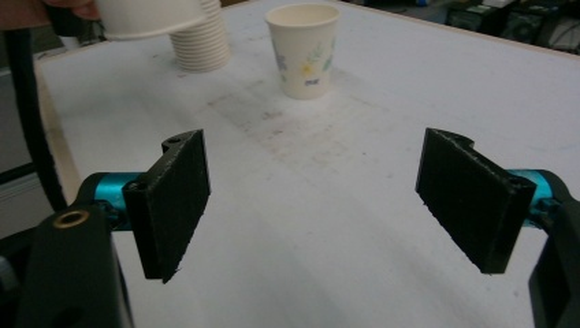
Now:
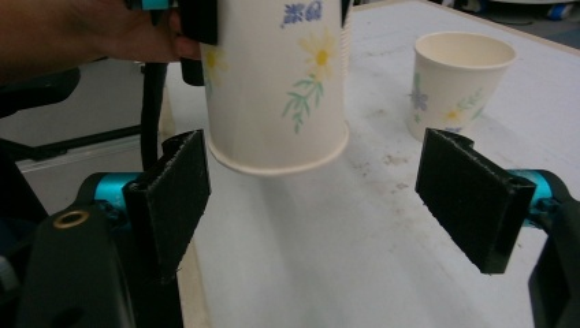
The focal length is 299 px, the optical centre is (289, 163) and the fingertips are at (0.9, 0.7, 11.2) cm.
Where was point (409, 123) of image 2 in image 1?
[281, 85]
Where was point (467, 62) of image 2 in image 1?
[305, 22]
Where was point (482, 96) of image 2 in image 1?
[323, 48]
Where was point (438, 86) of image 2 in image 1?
[289, 47]
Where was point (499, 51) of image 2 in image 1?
[327, 11]
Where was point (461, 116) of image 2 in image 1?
[314, 69]
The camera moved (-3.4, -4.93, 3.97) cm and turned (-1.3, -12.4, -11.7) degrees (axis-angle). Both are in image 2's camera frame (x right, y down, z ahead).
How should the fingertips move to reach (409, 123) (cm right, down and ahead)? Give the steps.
In image 1: (281, 85)
Lens distortion: small
Without the rotation = (281, 85) rotated by (1.3, 12.4, 11.7) degrees = (363, 83)
Parallax in x = 363 - 409 = -46 px
Pixels from centre = 363 - 289 = 74 px
Depth = (focal length · move right - pixels from centre · move ahead) / parallax = (299 · (-3.4) - 74 · 3.97) / (-46) = (-1016.6 - 293.78) / (-46) = -1310.38 / (-46) = 28.5 cm
Right of the camera = (x - centre x) · depth / focal length = (409 - 289) · 28.5 / 299 = 11.4 cm
Down from the camera = (y - centre y) · depth / focal length = (123 - 163) · 28.5 / 299 = -3.8 cm
Offset = (right, down, depth) - fingertips = (11.4, -3.8, 28.5) - (0.9, 0.7, 11.2) = (10.5, -4.5, 17.3) cm
If I closed now, would that point be between the fingertips? no
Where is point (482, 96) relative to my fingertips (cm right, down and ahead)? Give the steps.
In image 1: (323, 48)
Lens distortion: small
Without the rotation = (323, 48) rotated by (1.3, 12.4, 11.7) degrees = (417, 50)
Parallax in x = 417 - 482 = -65 px
Pixels from centre = 417 - 289 = 128 px
Depth = (focal length · move right - pixels from centre · move ahead) / parallax = (299 · (-3.4) - 128 · 3.97) / (-65) = (-1016.6 - 508.16) / (-65) = -1524.76 / (-65) = 23.5 cm
Right of the camera ≈ 15.3 cm
Down from the camera ≈ -5.4 cm
Offset = (right, down, depth) - fingertips = (15.3, -5.4, 23.5) - (0.9, 0.7, 11.2) = (14.4, -6.1, 12.3) cm
If I closed now, would that point be between the fingertips? no
